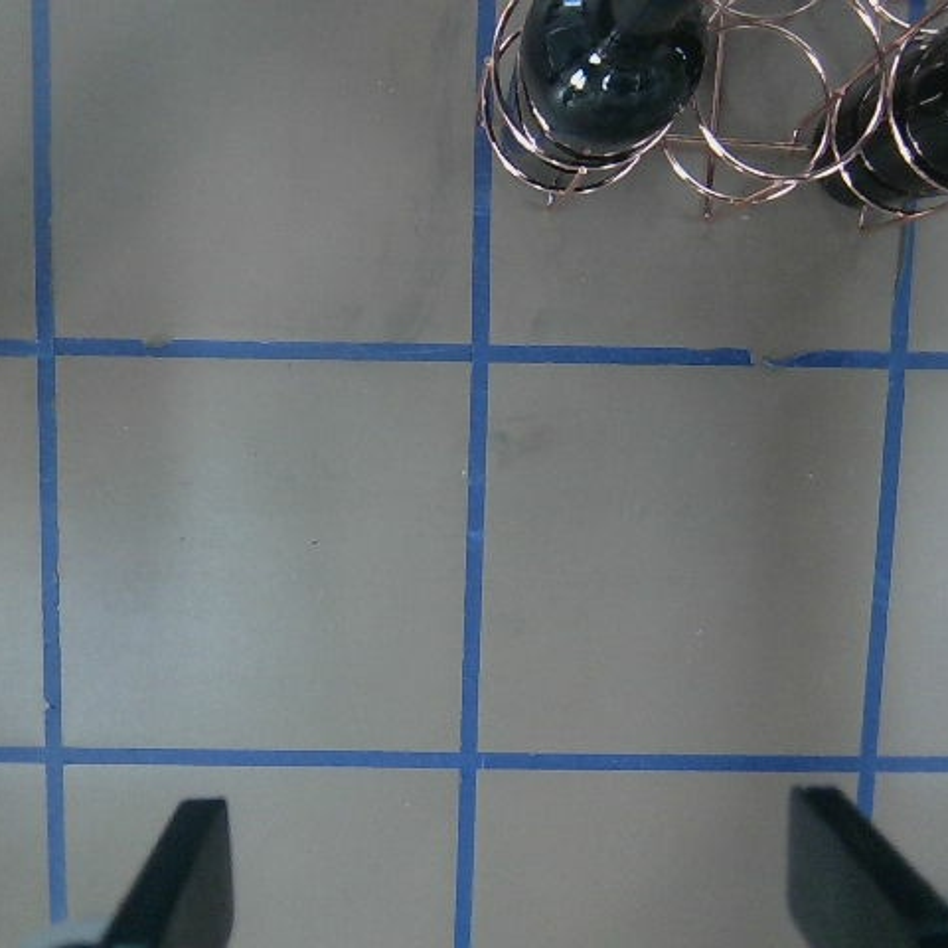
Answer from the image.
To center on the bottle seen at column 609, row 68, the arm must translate right.
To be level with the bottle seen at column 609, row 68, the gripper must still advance 18.5 cm.
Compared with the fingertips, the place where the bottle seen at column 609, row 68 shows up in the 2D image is higher.
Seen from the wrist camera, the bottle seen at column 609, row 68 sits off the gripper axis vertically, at 18.8 cm up.
